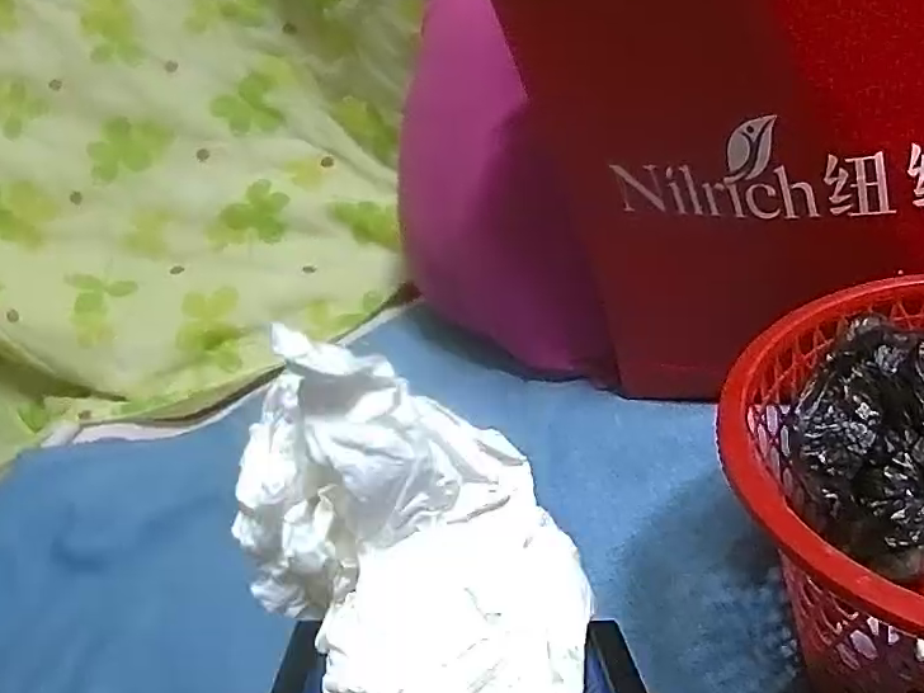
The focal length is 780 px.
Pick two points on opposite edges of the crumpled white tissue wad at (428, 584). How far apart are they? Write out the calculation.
Real span ≈ 4.3 cm
Edges: (301, 621), (573, 543)
Span in pixels = √((573 - 301)² + (621 - 543)²) = 283 px
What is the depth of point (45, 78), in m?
0.96
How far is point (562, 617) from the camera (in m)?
0.11
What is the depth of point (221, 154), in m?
1.05
